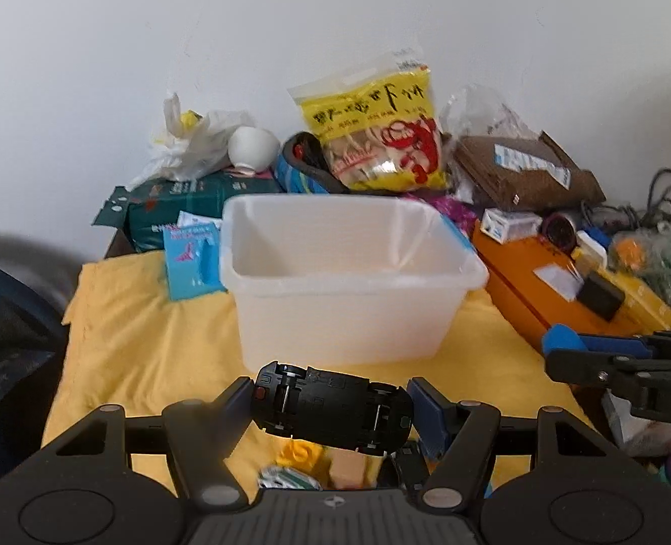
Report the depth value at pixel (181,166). The distance from the camera to pixel (181,166) is 59.9 cm.
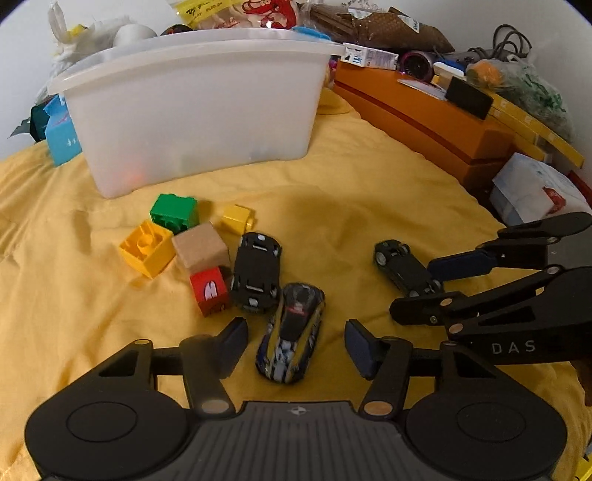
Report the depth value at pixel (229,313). The distance from the camera to pixel (229,313) is 16.4 cm.
